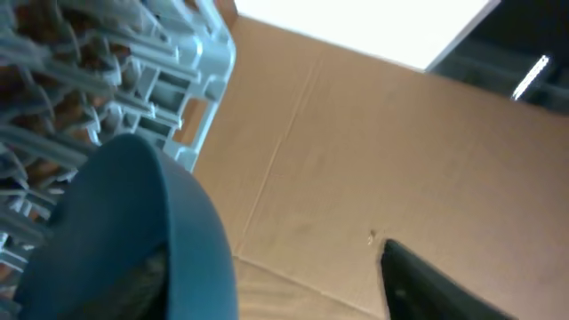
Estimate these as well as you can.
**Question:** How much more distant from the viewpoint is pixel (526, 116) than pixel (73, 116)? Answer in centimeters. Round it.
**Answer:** Approx. 21 centimeters

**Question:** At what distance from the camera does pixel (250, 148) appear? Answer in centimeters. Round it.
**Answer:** Approx. 50 centimeters

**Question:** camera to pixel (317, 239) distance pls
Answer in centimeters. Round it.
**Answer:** Approx. 47 centimeters

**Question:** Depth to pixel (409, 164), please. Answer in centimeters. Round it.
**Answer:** Approx. 47 centimeters

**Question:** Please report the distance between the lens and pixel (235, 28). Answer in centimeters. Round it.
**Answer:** Approx. 53 centimeters

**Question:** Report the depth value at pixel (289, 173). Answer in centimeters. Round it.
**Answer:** Approx. 49 centimeters

